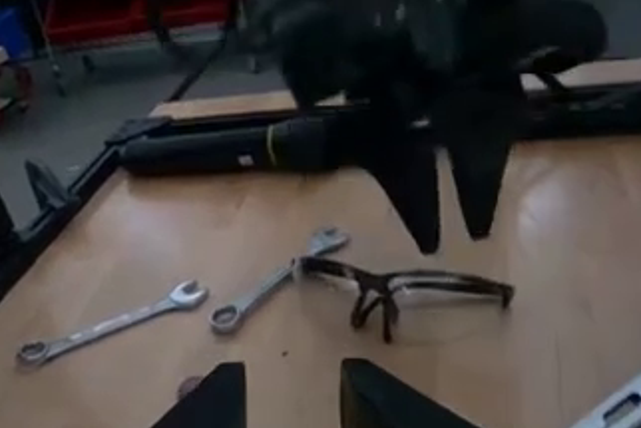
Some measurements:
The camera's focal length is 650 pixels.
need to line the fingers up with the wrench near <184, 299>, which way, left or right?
Left.
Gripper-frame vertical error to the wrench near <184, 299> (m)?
Down by 0.119m.
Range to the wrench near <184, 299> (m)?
0.469m.
